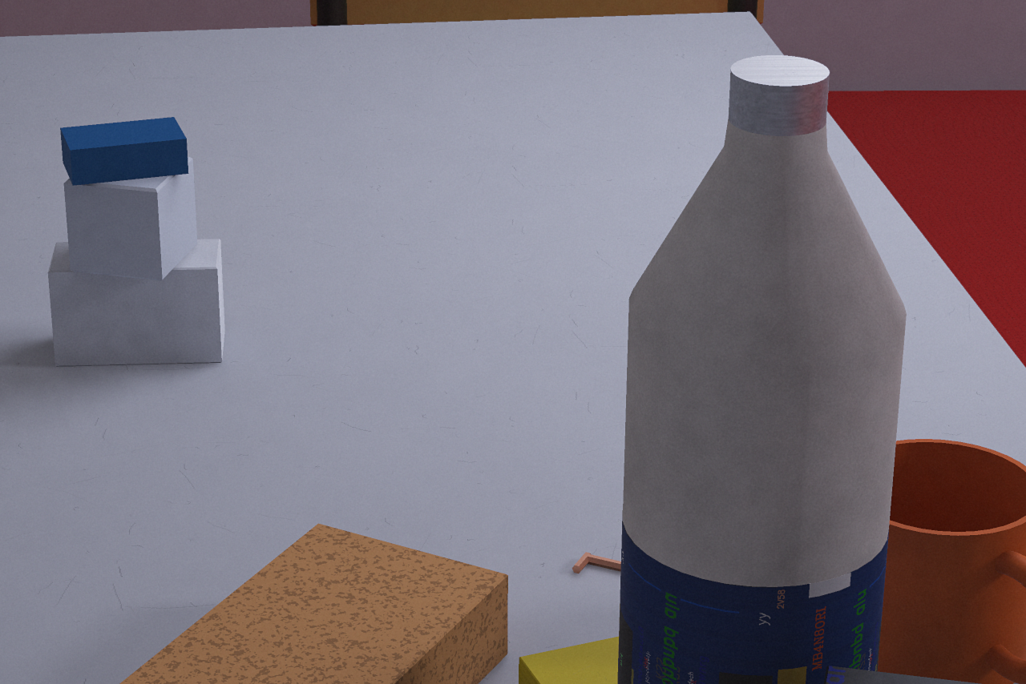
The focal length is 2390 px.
From this vantage point, how far off is the block seen at column 139, row 312? Give it in inches. Write numbers in words. Answer: Forty-nine inches.
camera distance: the cube seen at column 131, row 225 less than the bottle seen at column 760, row 412? Answer: No.
i need the depth for the spot at column 240, row 496
Give it in inches. Write numbers in words. Answer: Forty-five inches.
How far from the camera would you say the spot at column 254, row 507 is? Give it in inches. Write numbers in words. Answer: Forty-four inches.
How far back from the lens is the spot at column 349, row 138? Give it in inches. Write numbers in words. Answer: Sixty-two inches.
Let me know how far beyond the spot at column 712, row 598 the spot at column 184, row 460 sits along the viewing direction. Give it in inches. Write numbers in words. Answer: Sixteen inches.
Tell me which of the spot at column 856, row 191 and the spot at column 253, row 636 is more distant from the lens. Answer: The spot at column 856, row 191.
